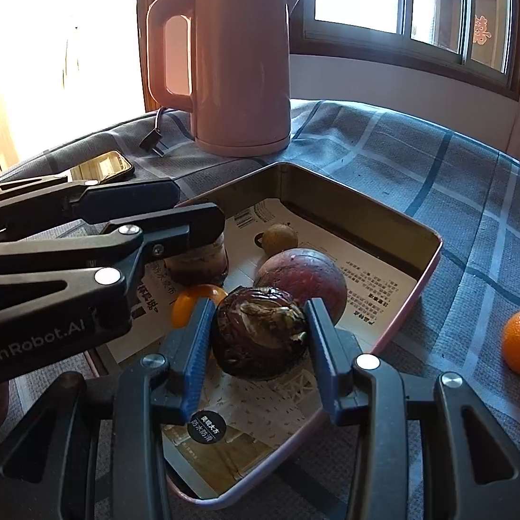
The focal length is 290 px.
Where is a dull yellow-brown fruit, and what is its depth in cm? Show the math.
Location: (279, 236)
Edges: (261, 244), (296, 231)
Span in the image = √((296 − 261)² + (244 − 231)²) = 37 px
Physical span ≈ 2.6 cm
Distance = focal length × physical span ÷ span in the image = 290 × 2.6 ÷ 37 = 20.4 cm
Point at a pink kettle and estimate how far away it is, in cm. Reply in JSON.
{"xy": [239, 108], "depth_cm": 33.9}
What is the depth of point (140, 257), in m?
0.09
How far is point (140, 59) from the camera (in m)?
0.85
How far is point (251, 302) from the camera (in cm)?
10.9
